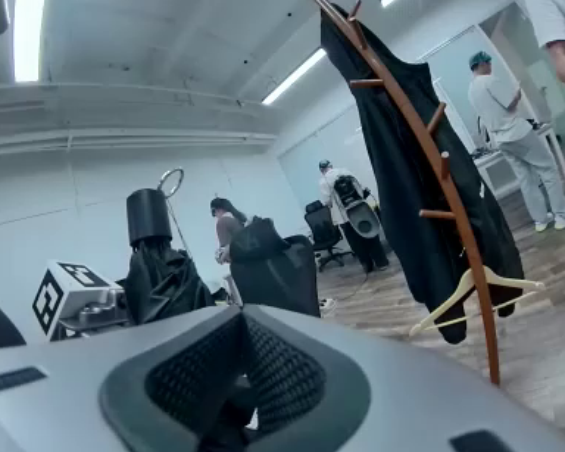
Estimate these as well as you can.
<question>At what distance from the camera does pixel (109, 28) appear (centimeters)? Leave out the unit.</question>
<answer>151.0</answer>
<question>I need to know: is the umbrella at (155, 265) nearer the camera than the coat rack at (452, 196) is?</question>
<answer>yes</answer>
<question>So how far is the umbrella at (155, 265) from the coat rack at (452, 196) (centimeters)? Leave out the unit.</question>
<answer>64.2</answer>
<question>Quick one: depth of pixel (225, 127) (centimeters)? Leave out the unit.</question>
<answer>368.7</answer>
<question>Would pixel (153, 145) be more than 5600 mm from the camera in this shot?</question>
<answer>no</answer>
